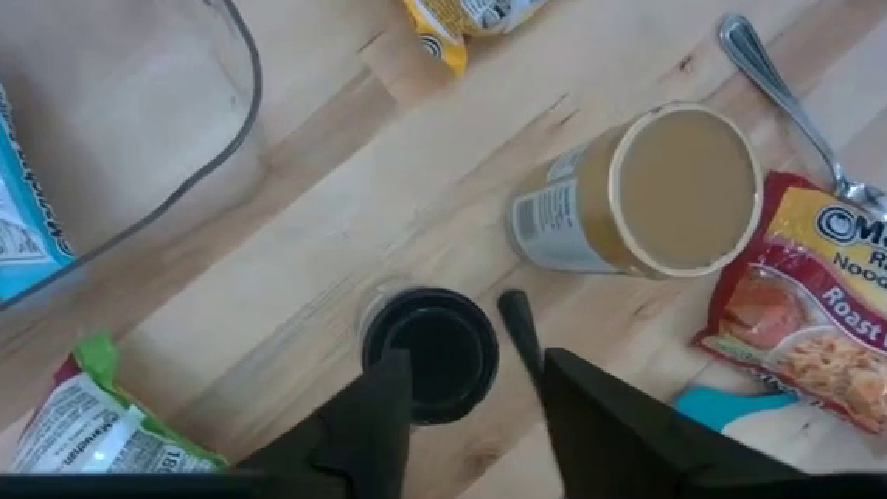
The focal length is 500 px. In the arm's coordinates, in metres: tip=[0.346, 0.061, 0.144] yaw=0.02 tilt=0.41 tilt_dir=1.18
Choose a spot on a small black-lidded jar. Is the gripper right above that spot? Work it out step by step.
Small black-lidded jar: pixel (432, 334)
Going straight down, the gripper lands at: (444, 349)
Offset right in the image ~ -0.004 m
Offset up in the image ~ 0.004 m
Image right, in the arm's axes = (cos(yaw), sin(yaw)) = (cos(0.02), sin(0.02)) = (1.000, 0.020)
Image up, in the arm's axes = (-sin(yaw), cos(yaw)) = (-0.020, 1.000)
Move = offset right * image right + offset up * image up = -0.004 * (1.000, 0.020) + 0.004 * (-0.020, 1.000) = (-0.004, 0.004) m
Goal = tip + move = (0.346, 0.061) + (-0.004, 0.004) = (0.342, 0.065) m
Length of the move = sqrt((-0.004)**2 + 0.004**2) = 0.006 m
Lined up (within 0.02 m)? 0.006 < 0.02, so yes
